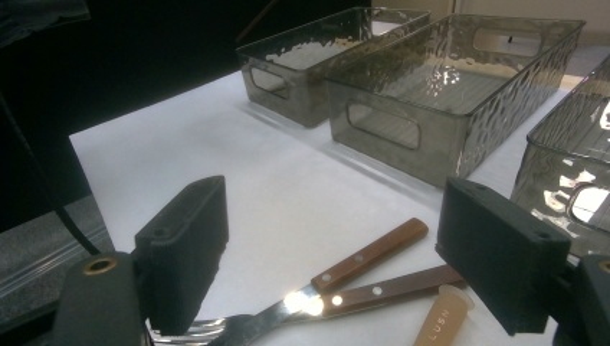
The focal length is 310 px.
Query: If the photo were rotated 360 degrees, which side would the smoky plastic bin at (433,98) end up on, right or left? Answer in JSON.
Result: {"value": "right"}
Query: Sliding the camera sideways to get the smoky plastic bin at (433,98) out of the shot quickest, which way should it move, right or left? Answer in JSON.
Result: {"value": "left"}
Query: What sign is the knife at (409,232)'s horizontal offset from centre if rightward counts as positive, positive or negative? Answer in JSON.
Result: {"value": "positive"}
